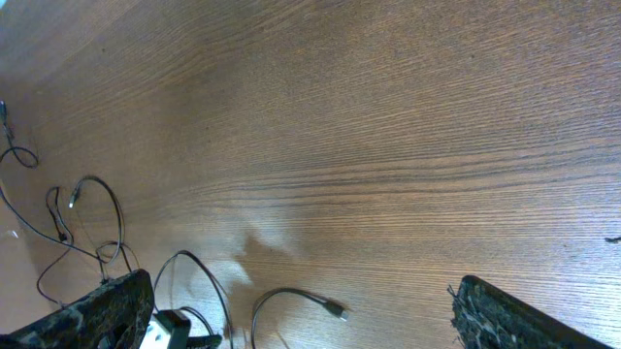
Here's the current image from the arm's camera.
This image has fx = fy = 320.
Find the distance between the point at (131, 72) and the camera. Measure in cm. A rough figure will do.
42 centimeters.
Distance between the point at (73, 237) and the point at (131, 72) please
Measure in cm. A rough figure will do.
44 centimeters.
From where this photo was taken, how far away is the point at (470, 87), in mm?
226 millimeters.
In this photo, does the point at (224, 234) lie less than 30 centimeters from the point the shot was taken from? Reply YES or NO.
NO.
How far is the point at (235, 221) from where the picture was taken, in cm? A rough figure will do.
39 centimeters.
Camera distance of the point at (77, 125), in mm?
534 millimeters.
